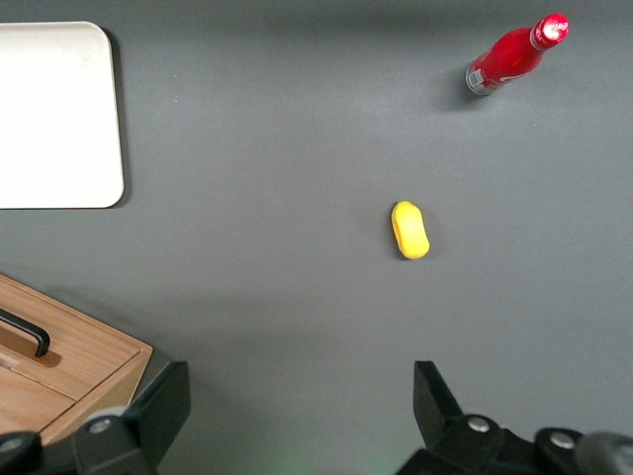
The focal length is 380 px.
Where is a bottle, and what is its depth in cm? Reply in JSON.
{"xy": [515, 54], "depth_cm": 41.1}
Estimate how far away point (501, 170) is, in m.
0.56
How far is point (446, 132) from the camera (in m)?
0.55
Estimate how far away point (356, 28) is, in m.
0.53
